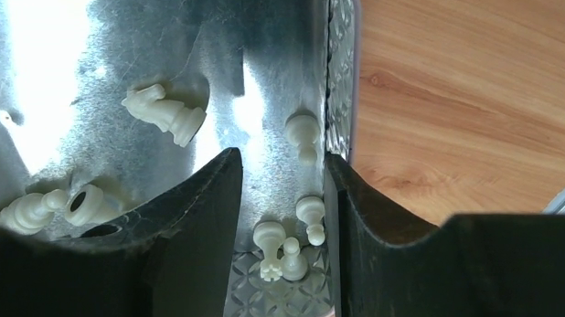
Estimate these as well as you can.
> How far is it from the fingertips to the small cream chess pawn near [293, 260]?
8.1 centimeters
